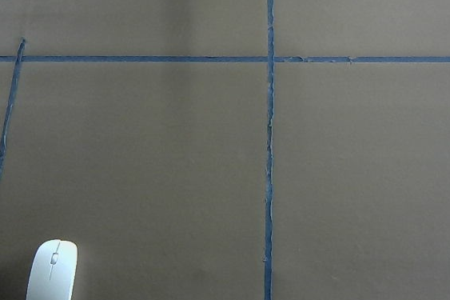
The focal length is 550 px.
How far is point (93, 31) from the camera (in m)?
0.919
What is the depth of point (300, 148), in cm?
84.8
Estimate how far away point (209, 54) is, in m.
0.900
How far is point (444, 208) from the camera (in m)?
0.817
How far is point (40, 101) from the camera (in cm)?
86.6
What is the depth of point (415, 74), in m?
0.894
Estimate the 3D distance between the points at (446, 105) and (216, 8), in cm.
40.9
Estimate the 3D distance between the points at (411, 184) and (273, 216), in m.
0.210
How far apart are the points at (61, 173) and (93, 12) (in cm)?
28.1
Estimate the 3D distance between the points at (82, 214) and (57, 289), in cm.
10.9
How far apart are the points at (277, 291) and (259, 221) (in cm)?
10.3
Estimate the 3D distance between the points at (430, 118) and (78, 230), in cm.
55.3
